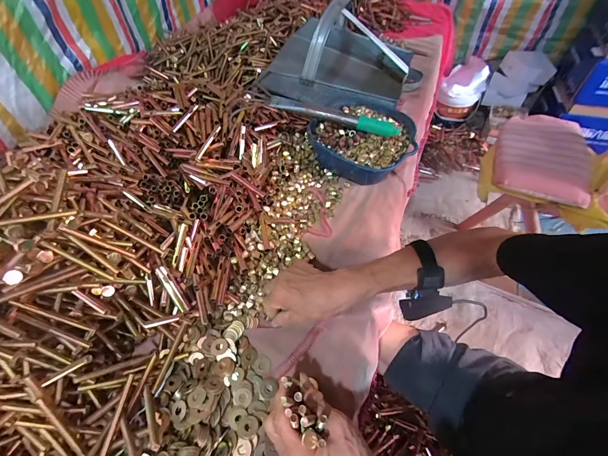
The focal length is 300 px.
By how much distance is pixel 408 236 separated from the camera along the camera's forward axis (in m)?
1.163

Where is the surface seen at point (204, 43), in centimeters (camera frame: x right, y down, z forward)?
(-31.7, -58.5, 95.3)

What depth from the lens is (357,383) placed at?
44.1cm

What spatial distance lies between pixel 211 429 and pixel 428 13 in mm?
1560

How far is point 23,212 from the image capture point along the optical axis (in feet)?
1.331

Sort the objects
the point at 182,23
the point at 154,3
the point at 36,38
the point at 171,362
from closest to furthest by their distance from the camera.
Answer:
the point at 171,362 → the point at 36,38 → the point at 154,3 → the point at 182,23

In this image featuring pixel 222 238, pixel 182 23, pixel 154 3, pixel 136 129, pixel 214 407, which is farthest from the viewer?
pixel 182 23

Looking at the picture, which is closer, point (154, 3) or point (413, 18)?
point (154, 3)

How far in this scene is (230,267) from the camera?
0.526 m

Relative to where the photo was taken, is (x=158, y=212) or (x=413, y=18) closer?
(x=158, y=212)

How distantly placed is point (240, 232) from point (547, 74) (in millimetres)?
1683

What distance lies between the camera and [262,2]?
3.883 feet

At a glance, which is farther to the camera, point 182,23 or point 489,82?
point 489,82

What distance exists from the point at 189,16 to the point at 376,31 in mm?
751

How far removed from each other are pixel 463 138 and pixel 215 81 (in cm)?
116.7

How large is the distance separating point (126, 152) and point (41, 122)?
1.458ft

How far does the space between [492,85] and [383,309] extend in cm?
145.1

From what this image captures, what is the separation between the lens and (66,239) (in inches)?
16.30

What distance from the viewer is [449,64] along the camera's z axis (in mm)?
1518

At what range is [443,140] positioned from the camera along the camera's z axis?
1446 mm

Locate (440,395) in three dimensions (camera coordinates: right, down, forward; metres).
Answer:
(0.238, 0.290, 0.522)

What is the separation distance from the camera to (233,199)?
55.6 cm

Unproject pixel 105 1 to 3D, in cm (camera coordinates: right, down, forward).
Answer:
(-59.7, -68.1, 90.1)
